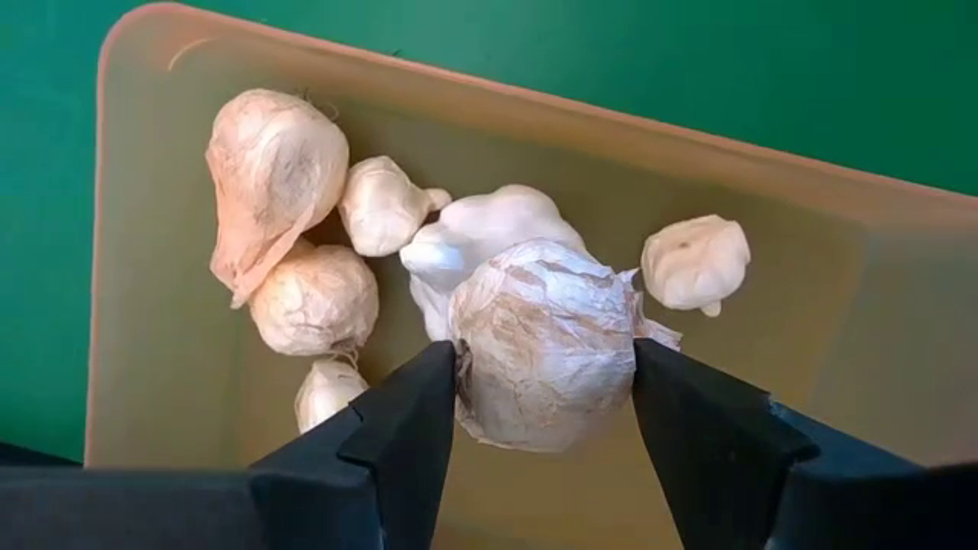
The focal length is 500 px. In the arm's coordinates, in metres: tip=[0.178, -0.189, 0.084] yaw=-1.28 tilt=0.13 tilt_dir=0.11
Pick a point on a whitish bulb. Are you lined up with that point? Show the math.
Whitish bulb: at (544, 359)
Where the gripper would land: (539, 366)
Error right in the picture ≈ 0.000 m
Error up in the picture ≈ 0.005 m
Picture right, in the arm's axes = (cos(yaw), sin(yaw)) = (cos(-1.28), sin(-1.28)) = (0.287, -0.958)
Picture up, in the arm's axes = (-sin(yaw), cos(yaw)) = (0.958, 0.287)
Move = error right × picture right + error up × picture up = 0.000 × (0.287, -0.958) + 0.005 × (0.958, 0.287) = (0.005, 0.001) m
New position = tip + move = (0.178, -0.189) + (0.005, 0.001) = (0.183, -0.188) m
Distance to move = √(0.005² + 0.001²) = 0.005 m
Lined up (within 0.02 m)? 0.005 < 0.02, so yes
